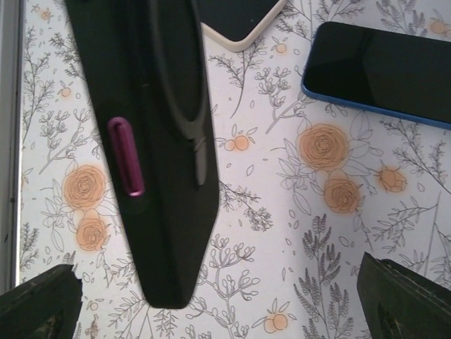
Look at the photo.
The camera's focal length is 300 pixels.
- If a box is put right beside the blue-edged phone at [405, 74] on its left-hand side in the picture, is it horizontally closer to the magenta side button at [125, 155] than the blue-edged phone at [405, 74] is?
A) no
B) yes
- B
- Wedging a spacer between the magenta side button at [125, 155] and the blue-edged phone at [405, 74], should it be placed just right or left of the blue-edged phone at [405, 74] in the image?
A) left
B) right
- A
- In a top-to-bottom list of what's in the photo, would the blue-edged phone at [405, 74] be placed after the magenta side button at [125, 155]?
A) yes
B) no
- B
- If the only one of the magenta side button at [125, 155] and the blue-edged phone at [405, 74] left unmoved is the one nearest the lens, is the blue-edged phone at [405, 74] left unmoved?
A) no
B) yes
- A
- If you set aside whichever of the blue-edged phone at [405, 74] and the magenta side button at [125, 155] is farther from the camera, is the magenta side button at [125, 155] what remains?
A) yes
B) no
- A
